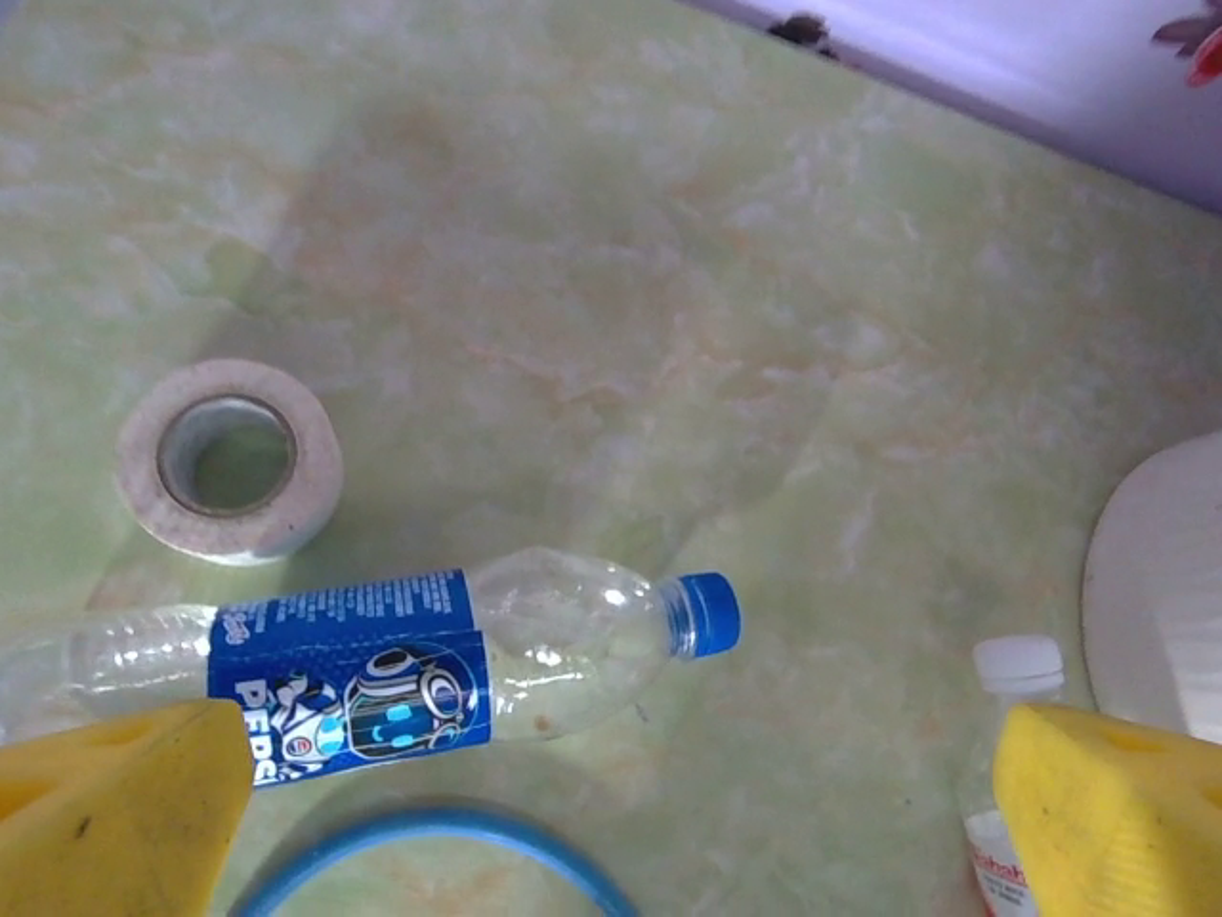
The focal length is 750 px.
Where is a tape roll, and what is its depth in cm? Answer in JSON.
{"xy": [205, 402], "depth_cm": 24.9}
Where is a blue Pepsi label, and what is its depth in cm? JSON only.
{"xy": [354, 677], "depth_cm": 22.0}
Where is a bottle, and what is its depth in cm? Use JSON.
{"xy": [531, 644], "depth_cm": 24.1}
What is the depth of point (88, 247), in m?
0.284
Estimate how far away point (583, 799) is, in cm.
28.4
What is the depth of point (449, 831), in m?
0.264
